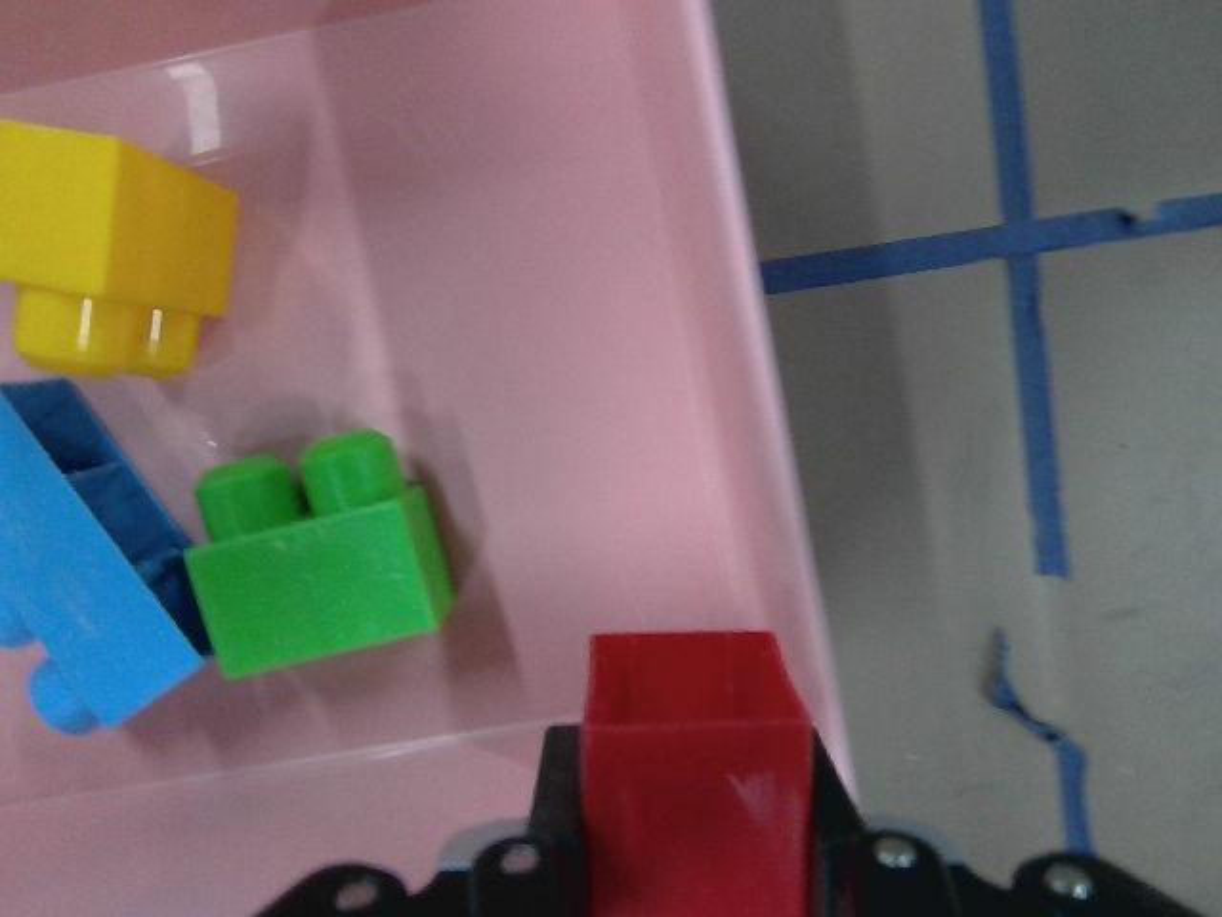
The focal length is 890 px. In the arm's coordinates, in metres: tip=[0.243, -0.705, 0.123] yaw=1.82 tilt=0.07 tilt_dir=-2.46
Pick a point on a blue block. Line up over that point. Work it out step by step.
Blue block: pixel (86, 533)
Spot straight below the gripper: (680, 778)
Gap right in the image ≈ -0.162 m
Gap up in the image ≈ 0.036 m
Image right, in the arm's axes = (cos(yaw), sin(yaw)) = (cos(1.82), sin(1.82)) = (-0.247, 0.969)
Image up, in the arm's axes = (-sin(yaw), cos(yaw)) = (-0.969, -0.247)
Move = gap right × image right + gap up × image up = -0.162 × (-0.247, 0.969) + 0.036 × (-0.969, -0.247) = (0.005, -0.166) m
Goal = tip + move = (0.243, -0.705) + (0.005, -0.166) = (0.248, -0.871) m
Length of the move = √(0.005² + (-0.166)²) = 0.166 m
Already lined up (within 0.02 m)? 0.166 ≥ 0.02, so no
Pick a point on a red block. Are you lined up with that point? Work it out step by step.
Red block: pixel (697, 753)
Spot straight below the gripper: (680, 778)
Gap right in the image ≈ 0.002 m
Gap up in the image ≈ 0.019 m
Image right, in the arm's axes = (cos(yaw), sin(yaw)) = (cos(1.82), sin(1.82)) = (-0.247, 0.969)
Image up, in the arm's axes = (-sin(yaw), cos(yaw)) = (-0.969, -0.247)
Move = gap right × image right + gap up × image up = 0.002 × (-0.247, 0.969) + 0.019 × (-0.969, -0.247) = (-0.019, -0.003) m
Goal = tip + move = (0.243, -0.705) + (-0.019, -0.003) = (0.224, -0.708) m
Length of the move = √((-0.019)² + (-0.003)²) = 0.019 m
Lined up (within 0.02 m)? 0.019 < 0.02, so yes
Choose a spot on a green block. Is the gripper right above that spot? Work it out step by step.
Green block: pixel (325, 568)
Spot straight below the gripper: (680, 778)
Gap right in the image ≈ -0.096 m
Gap up in the image ≈ 0.025 m
Image right, in the arm's axes = (cos(yaw), sin(yaw)) = (cos(1.82), sin(1.82)) = (-0.247, 0.969)
Image up, in the arm's axes = (-sin(yaw), cos(yaw)) = (-0.969, -0.247)
Move = gap right × image right + gap up × image up = -0.096 × (-0.247, 0.969) + 0.025 × (-0.969, -0.247) = (-0.001, -0.099) m
Goal = tip + move = (0.243, -0.705) + (-0.001, -0.099) = (0.242, -0.804) m
Length of the move = √((-0.001)² + (-0.099)²) = 0.099 m
Lined up (within 0.02 m)? 0.099 ≥ 0.02, so no
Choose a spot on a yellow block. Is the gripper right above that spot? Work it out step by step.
Yellow block: pixel (117, 237)
Spot straight below the gripper: (680, 778)
Gap right in the image ≈ -0.134 m
Gap up in the image ≈ 0.113 m
Image right, in the arm's axes = (cos(yaw), sin(yaw)) = (cos(1.82), sin(1.82)) = (-0.247, 0.969)
Image up, in the arm's axes = (-sin(yaw), cos(yaw)) = (-0.969, -0.247)
Move = gap right × image right + gap up × image up = -0.134 × (-0.247, 0.969) + 0.113 × (-0.969, -0.247) = (-0.076, -0.158) m
Goal = tip + move = (0.243, -0.705) + (-0.076, -0.158) = (0.167, -0.863) m
Length of the move = √((-0.076)² + (-0.158)²) = 0.175 m
Lined up (within 0.02 m)? 0.175 ≥ 0.02, so no
